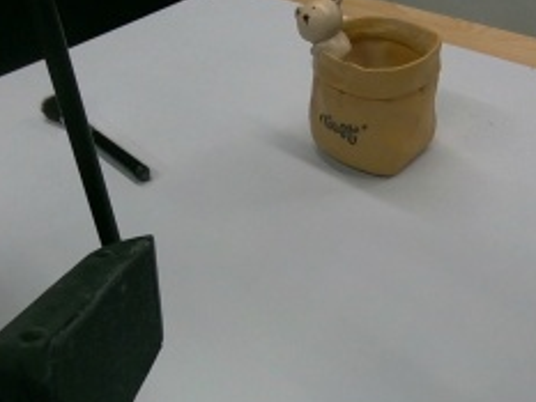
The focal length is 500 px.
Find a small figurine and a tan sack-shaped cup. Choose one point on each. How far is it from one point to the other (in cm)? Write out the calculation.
Small figurine: pixel (320, 17), depth ≈ 28.3 cm
Tan sack-shaped cup: pixel (373, 86), depth ≈ 28.3 cm
Difference in the image plane ≈ 4.9 cm
Depth difference = 28.3 - 28.3 = 0.0 cm
Total distance = √(difference in the image plane² + depth difference²) = √(4.9² + 0.0²) = 4.9 cm
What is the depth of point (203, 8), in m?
0.573
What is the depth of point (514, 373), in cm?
22.3
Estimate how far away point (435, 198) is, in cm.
31.0
